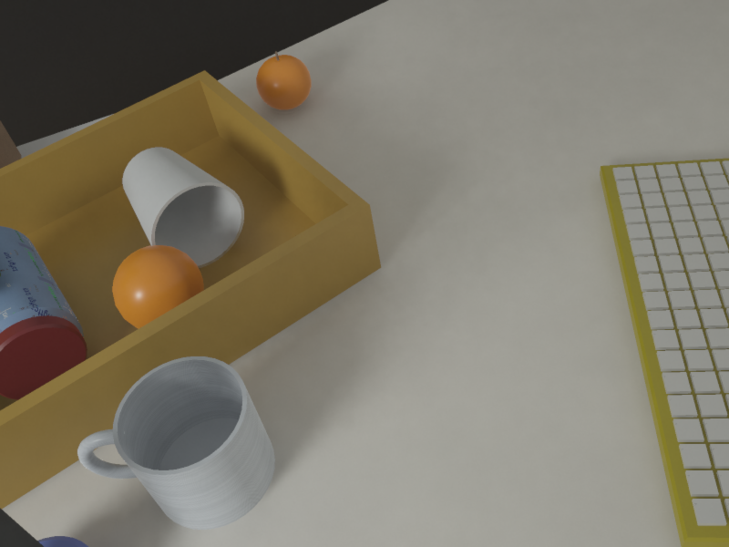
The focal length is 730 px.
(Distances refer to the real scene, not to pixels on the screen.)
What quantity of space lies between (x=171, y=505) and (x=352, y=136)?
1.465 feet

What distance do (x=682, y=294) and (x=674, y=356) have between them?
0.060 m

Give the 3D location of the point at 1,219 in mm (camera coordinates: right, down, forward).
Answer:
(-359, -54, 720)

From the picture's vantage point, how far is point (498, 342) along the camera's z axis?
578 mm

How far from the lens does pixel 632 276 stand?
586 millimetres

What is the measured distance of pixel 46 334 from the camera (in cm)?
55.7

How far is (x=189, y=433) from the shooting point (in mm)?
556

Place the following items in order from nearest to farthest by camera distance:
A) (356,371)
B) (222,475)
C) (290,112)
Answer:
(222,475), (356,371), (290,112)

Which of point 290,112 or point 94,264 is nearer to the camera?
point 94,264

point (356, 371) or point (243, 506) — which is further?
point (356, 371)

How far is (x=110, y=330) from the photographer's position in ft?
2.094

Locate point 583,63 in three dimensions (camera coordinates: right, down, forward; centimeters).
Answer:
(24.7, -23.7, 82.2)

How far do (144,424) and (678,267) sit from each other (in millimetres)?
426

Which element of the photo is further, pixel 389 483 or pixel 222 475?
pixel 389 483

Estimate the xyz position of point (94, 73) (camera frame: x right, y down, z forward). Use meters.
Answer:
(-0.438, -0.324, 1.182)

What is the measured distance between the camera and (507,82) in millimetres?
818

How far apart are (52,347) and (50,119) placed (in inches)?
29.09

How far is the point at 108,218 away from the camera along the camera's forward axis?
29.32 inches

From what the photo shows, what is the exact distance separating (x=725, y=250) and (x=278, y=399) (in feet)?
1.238

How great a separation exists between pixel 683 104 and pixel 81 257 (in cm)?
62.4

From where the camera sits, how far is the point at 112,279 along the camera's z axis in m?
0.682

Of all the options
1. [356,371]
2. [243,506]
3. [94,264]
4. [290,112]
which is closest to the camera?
[243,506]

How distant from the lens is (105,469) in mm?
512
